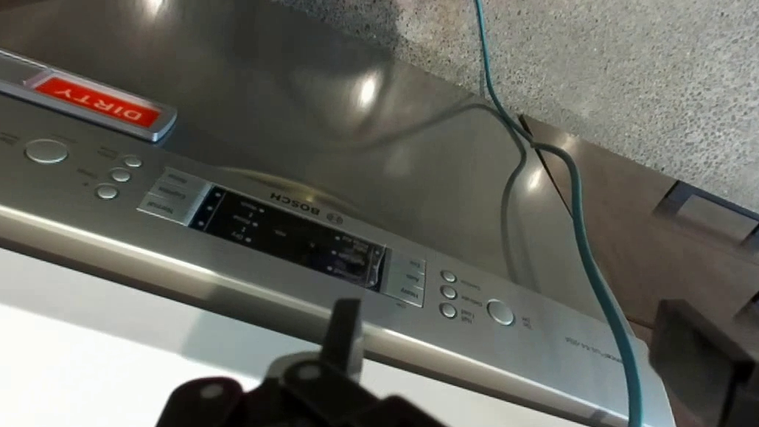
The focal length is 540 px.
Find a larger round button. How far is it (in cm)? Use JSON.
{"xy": [48, 152], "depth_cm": 31.6}
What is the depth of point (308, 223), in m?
0.360
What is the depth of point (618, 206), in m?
0.779
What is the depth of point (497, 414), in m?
0.323
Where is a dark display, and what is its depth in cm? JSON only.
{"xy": [257, 226], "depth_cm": 34.0}
